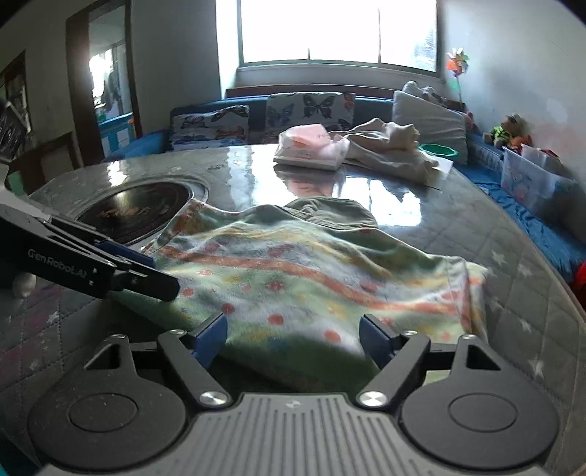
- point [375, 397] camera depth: 5.7 cm.
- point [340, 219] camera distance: 28.2 cm.
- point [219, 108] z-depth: 178.0 cm.
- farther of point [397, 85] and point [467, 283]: Point [397, 85].
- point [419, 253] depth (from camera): 22.5 cm.
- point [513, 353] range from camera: 15.0 cm.
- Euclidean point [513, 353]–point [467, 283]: 7.2 cm.
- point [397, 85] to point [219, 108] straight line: 169.6 cm.
